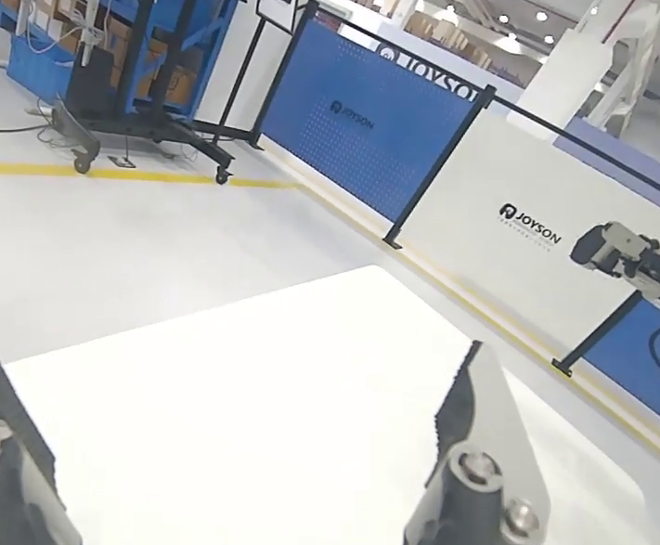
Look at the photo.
the spot at (320, 503) camera depth (centimeters) = 36.4
closer to viewer the spot at (71, 369) vs the spot at (621, 262) = spot at (71, 369)
the spot at (97, 269) minus the spot at (175, 457) depth (centimeters) = 110.0
depth to the spot at (191, 109) (centimeters) = 319.4
the spot at (496, 335) z-depth (centimeters) = 303.6
